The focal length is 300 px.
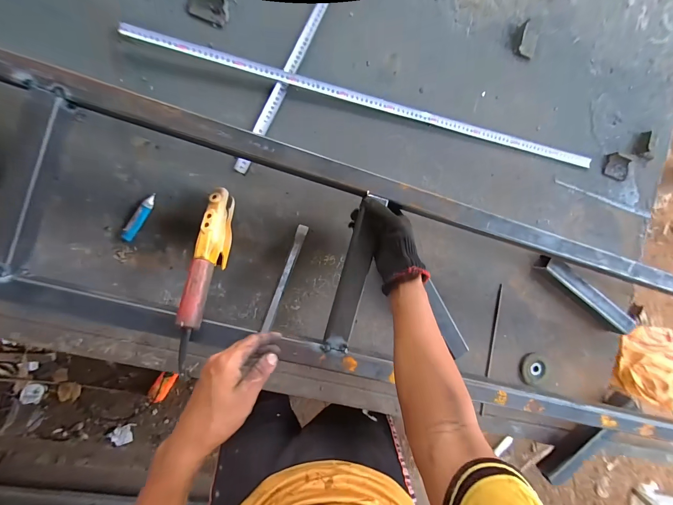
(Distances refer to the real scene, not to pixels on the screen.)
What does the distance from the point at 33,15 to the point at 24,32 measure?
3.1cm

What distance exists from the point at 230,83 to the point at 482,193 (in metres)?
0.55

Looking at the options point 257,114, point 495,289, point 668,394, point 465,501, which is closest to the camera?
point 465,501

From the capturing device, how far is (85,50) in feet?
1.68

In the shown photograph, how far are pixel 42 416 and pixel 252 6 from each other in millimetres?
1497

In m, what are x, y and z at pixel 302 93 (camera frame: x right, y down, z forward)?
(-0.065, -0.309, 0.588)

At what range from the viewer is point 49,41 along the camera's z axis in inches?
19.54

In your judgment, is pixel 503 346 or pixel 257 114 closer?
pixel 257 114

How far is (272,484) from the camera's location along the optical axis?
0.48 meters

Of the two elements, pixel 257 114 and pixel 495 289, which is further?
pixel 495 289

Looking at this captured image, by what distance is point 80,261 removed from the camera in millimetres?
539

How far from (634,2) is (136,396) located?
1917mm

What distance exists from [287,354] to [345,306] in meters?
0.13

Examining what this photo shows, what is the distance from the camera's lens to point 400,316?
443mm

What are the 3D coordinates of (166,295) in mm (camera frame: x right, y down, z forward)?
(-314, 79, 562)

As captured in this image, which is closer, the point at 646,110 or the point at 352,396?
the point at 352,396

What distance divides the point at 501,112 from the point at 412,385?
1.986 feet

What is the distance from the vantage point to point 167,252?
1.837ft

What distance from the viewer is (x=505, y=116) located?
26.06 inches

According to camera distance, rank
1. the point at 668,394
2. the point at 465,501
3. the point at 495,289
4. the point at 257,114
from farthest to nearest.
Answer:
the point at 668,394 → the point at 495,289 → the point at 257,114 → the point at 465,501

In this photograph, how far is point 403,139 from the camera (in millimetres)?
624

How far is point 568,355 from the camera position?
2.384 ft

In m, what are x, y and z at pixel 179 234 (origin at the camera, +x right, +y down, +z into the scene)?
(-0.289, -0.032, 0.559)
